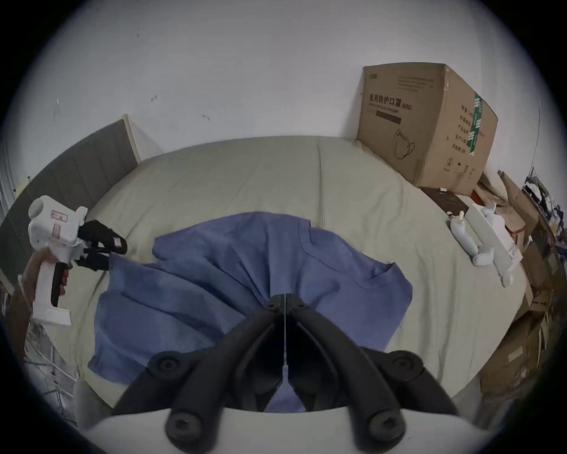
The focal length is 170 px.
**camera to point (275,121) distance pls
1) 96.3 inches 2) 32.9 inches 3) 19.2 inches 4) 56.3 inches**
2

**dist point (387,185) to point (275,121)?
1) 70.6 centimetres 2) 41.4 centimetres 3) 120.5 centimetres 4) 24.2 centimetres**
1

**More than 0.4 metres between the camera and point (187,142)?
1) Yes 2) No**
1

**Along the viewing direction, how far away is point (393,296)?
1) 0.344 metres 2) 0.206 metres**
2

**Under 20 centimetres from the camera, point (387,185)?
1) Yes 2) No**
2

